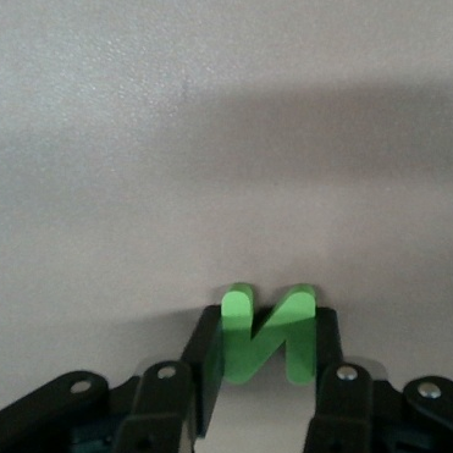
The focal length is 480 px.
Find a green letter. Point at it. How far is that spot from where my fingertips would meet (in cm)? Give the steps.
Where the fingertips would meet: at (268, 350), depth ≈ 16.4 cm
Green letter: at (289, 325), depth ≈ 14.7 cm
Forward = object depth − fingertip depth = 14.7 − 16.4 = -1.7 cm
Right of the fingertips ≈ 0.8 cm
Down from the fingertips ≈ -1.4 cm
Straight-line distance = √(forward² + right² + down²) = √((-1.7)² + 0.8² + (-1.4)²) = 2.3 cm
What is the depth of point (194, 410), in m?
0.116
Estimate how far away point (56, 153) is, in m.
0.149
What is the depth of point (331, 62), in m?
0.145
